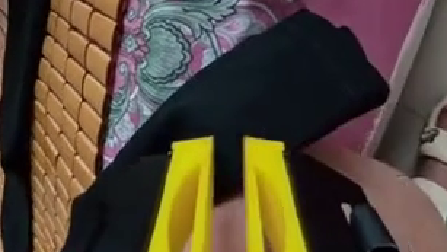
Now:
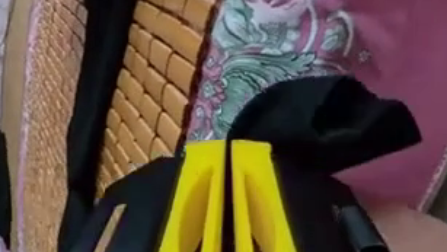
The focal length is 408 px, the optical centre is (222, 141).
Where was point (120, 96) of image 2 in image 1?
[45, 65]
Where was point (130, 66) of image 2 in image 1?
[53, 32]
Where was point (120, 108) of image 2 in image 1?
[46, 77]
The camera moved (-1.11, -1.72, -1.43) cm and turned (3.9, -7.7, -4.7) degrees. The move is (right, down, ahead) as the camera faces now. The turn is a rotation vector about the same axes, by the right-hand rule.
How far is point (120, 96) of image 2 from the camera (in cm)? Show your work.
Match in image 1: (45, 65)
Lens distortion: too large to triangulate
Depth ≈ 51.5 cm
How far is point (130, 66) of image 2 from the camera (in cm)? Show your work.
Match in image 1: (53, 32)
Lens distortion: too large to triangulate
Depth ≈ 49.1 cm
